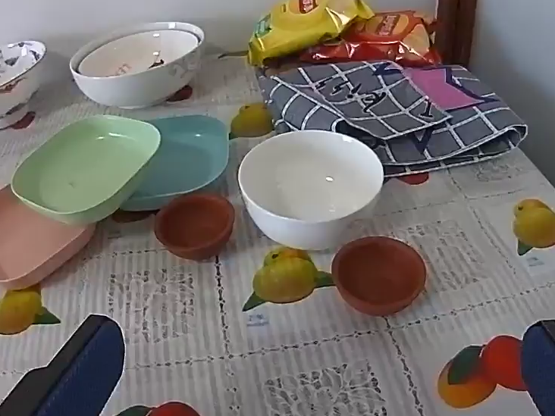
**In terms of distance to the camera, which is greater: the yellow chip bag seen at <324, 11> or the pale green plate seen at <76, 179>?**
The yellow chip bag

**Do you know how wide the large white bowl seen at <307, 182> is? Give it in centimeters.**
About 11.6 cm

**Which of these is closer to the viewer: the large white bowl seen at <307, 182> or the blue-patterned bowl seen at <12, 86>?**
The large white bowl

